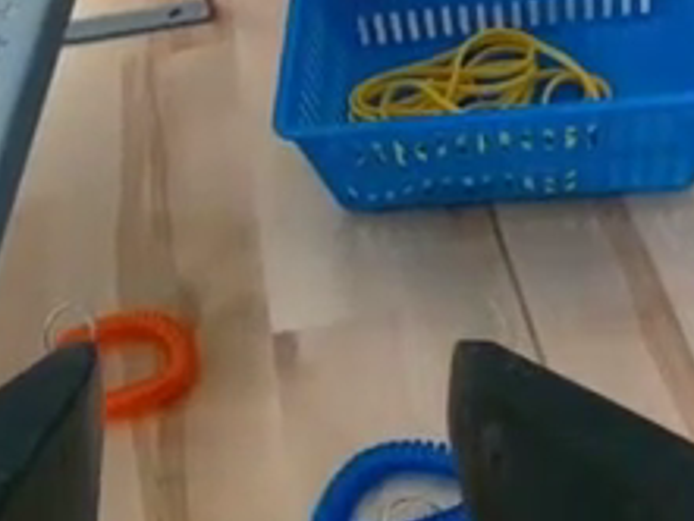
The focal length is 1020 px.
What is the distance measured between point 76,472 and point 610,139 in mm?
287

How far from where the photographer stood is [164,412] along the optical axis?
0.355 meters

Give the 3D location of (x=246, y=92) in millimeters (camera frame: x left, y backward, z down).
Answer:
(46, -449, -75)

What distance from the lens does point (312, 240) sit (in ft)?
1.284

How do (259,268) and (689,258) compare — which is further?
(259,268)

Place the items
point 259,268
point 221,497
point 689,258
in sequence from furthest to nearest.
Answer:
point 259,268
point 689,258
point 221,497

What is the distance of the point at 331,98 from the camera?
16.11 inches

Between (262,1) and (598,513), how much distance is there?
0.436 meters

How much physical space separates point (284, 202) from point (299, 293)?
0.151 ft

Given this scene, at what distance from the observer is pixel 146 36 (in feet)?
1.606

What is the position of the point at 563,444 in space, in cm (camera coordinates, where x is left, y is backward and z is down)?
(-1.7, -8.6, 1.5)

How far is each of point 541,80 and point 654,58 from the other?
0.043 metres

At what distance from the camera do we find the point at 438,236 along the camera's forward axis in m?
0.382

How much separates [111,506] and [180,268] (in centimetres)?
9.9

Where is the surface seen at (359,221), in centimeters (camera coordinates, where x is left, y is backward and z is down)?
(-0.3, -39.3, -1.5)

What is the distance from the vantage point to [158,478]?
339 millimetres

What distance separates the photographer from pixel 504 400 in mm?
97

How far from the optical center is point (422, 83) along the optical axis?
418mm

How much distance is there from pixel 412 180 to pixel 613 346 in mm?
88

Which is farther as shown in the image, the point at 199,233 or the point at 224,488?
the point at 199,233

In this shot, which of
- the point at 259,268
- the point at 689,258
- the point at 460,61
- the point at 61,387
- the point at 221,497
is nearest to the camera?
the point at 61,387

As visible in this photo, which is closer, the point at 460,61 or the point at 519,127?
the point at 519,127

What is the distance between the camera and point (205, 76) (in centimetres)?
46.1
